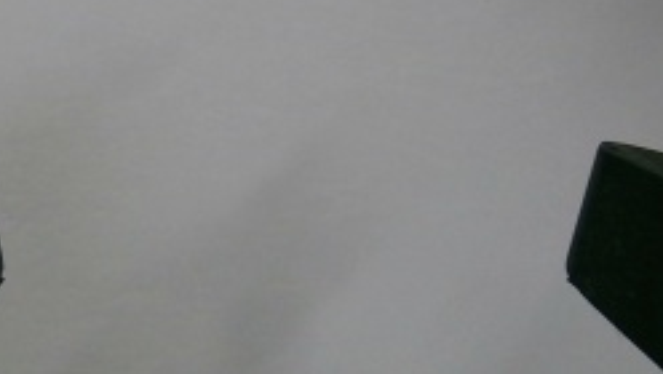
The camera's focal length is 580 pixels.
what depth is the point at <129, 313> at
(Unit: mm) About 170 mm from the camera.
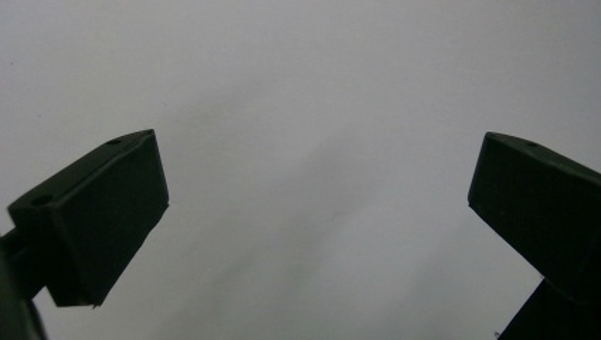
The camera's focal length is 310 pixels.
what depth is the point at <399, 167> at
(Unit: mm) About 196 mm from the camera.
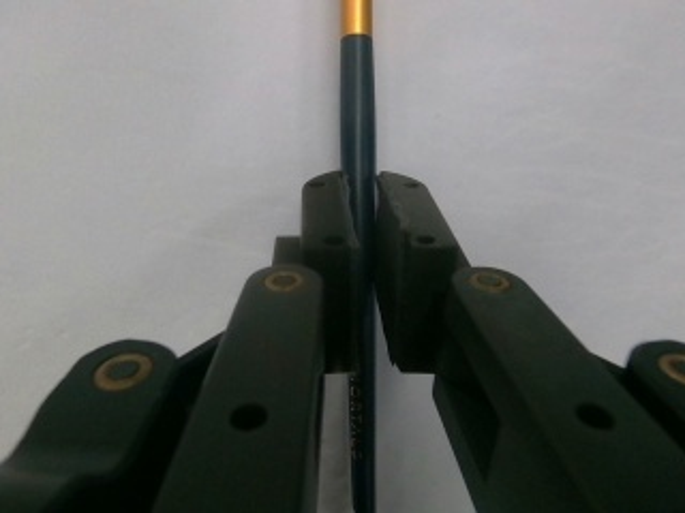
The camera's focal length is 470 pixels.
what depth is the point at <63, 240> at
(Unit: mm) About 103 mm from the camera.
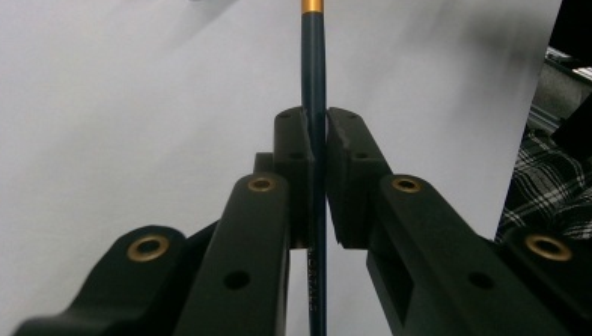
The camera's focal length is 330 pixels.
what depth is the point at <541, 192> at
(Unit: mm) About 294 mm from the camera.
